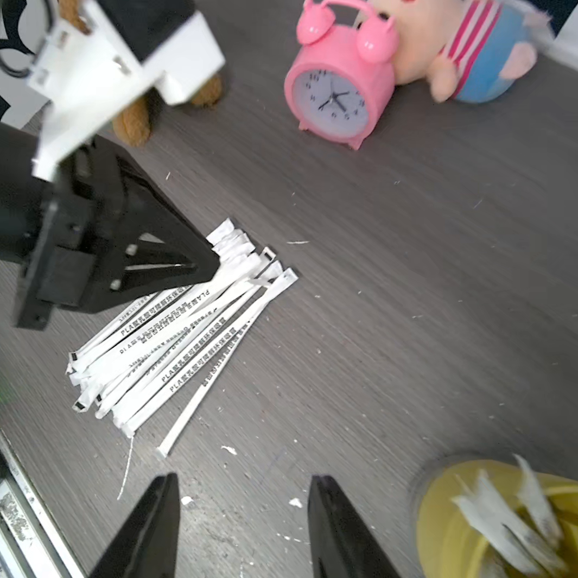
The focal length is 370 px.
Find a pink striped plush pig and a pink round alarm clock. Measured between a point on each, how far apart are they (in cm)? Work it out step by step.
Pink striped plush pig: pixel (453, 48), depth ≈ 34.7 cm
Pink round alarm clock: pixel (335, 98), depth ≈ 37.1 cm
Gap in the image plane ≈ 11.3 cm
Depth gap = 37.1 - 34.7 = 2.4 cm
Total distance = √(gap in the image plane² + depth gap²) = √(11.3² + 2.4²) = 11.6 cm
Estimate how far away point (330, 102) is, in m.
0.38
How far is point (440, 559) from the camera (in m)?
0.21
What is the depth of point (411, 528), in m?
0.31
